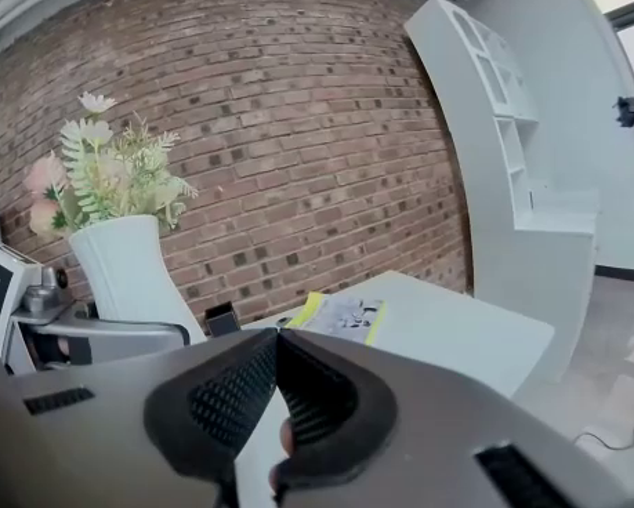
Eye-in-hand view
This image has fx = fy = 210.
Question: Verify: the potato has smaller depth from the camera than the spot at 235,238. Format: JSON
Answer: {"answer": null}

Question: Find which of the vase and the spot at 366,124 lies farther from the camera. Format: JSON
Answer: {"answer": "spot at 366,124"}

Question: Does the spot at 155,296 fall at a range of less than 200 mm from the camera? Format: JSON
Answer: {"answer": true}

